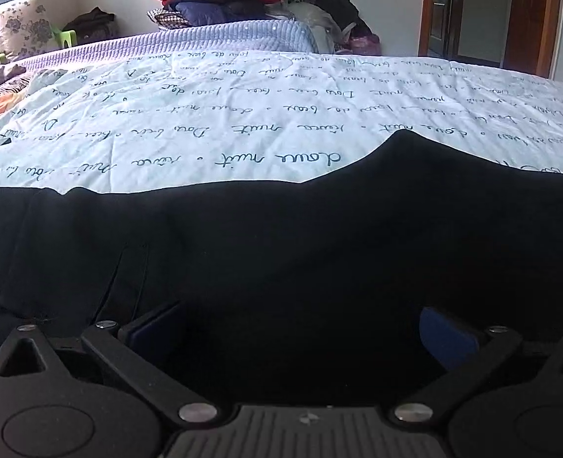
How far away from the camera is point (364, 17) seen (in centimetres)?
222.8

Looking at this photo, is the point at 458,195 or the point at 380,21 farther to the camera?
the point at 380,21

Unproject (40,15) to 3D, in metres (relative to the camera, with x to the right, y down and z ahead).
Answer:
(-1.676, -1.412, 1.755)

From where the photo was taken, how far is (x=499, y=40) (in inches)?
130.31

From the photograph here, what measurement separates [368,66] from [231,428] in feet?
1.98

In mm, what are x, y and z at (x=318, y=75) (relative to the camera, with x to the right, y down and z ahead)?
(52, -226, 503)

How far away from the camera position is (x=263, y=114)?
0.37m

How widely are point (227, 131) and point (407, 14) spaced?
2.50m

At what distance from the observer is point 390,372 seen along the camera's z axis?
0.13m

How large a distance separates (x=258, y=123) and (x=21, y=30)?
2447 millimetres

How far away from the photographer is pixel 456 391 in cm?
6.5

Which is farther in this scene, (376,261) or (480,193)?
(480,193)

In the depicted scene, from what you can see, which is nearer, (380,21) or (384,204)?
(384,204)

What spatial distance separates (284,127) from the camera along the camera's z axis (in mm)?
338

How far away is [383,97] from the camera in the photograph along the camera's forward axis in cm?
41.9

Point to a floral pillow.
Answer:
[16, 21]

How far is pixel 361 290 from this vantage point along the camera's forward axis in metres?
0.17

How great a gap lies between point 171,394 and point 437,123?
1.198 ft
